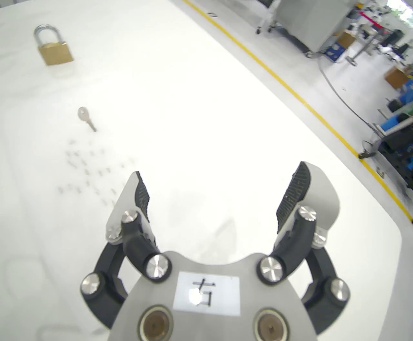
### In three-dimensional space, how far apart are the brass padlock at [53, 48] and the small silver key at [86, 118]? Answer in cm. Answer in JSON.
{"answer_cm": 16}

### Which one is farther, camera-wise: the spot at pixel [289, 85] or the small silver key at [86, 118]? Answer in JSON.
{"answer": "spot at pixel [289, 85]"}

### Okay, the brass padlock at [53, 48] versus the spot at pixel [376, 67]: which one's closer to the camera? Answer in JSON.
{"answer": "brass padlock at [53, 48]"}

### distance the spot at pixel [141, 152] and the spot at pixel [376, 67]
Answer in cm. Answer in JSON.
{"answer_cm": 642}

### depth of the spot at pixel [274, 65]
Answer in cm. Answer in JSON.
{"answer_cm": 206}

### Which would the camera see as farther away: the spot at pixel [74, 303] or the spot at pixel [349, 121]? Answer in JSON.
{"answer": "spot at pixel [349, 121]"}

### farther from camera: the spot at pixel [348, 83] or the spot at pixel [141, 152]? Answer in JSON.
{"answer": "spot at pixel [348, 83]"}

